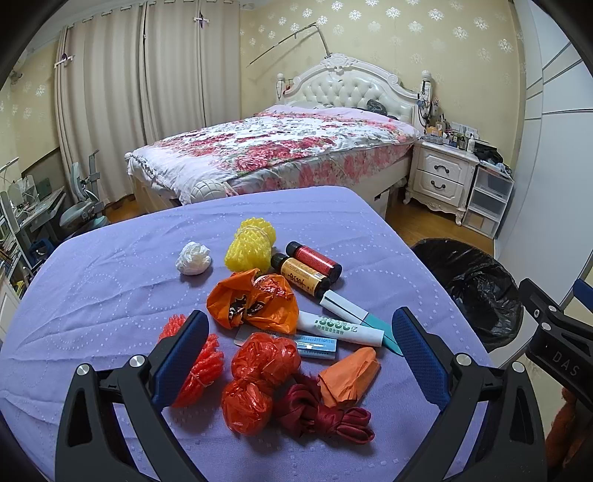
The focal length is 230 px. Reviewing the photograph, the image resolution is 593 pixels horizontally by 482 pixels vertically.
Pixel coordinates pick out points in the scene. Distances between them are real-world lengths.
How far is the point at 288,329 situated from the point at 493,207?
1.897 metres

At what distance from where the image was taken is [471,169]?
1240mm

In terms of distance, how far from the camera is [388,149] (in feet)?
3.885

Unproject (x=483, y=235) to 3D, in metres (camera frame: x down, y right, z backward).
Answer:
(-0.114, 1.486, -1.402)

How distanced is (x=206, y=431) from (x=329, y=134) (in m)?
1.087

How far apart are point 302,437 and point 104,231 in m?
0.535

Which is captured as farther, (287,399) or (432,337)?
(287,399)

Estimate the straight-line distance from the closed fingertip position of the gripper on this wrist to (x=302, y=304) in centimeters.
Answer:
9.5

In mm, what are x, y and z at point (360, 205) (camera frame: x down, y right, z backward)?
(-78, 108, -390)

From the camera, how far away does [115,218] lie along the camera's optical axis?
1854mm

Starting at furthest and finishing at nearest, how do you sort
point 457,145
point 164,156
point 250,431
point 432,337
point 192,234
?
point 457,145, point 164,156, point 192,234, point 250,431, point 432,337

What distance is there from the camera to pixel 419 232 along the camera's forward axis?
1439mm

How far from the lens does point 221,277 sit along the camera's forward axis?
0.839 ft

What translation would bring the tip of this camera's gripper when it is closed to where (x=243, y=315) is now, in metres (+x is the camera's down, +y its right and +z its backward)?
(0.023, -0.049, -0.059)

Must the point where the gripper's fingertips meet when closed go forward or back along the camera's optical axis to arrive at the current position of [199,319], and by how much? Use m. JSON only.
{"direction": "back", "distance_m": 0.033}

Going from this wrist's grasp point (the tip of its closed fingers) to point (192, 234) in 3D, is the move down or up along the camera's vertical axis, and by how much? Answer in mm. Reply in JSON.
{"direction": "up", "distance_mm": 59}

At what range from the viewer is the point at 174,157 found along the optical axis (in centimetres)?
77.9

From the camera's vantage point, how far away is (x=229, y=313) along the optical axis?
0.609ft

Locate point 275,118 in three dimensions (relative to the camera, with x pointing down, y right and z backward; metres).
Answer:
(-1.209, -0.222, -1.849)

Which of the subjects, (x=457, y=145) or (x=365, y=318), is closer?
(x=365, y=318)

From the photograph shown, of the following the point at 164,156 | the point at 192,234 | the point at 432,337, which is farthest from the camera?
the point at 164,156

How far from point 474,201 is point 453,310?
1730 millimetres

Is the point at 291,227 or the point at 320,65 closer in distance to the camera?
the point at 291,227

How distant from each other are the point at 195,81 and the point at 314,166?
257.8cm

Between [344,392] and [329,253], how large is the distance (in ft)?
0.583

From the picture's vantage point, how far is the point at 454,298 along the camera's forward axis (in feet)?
1.428

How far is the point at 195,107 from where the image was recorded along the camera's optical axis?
2252 mm
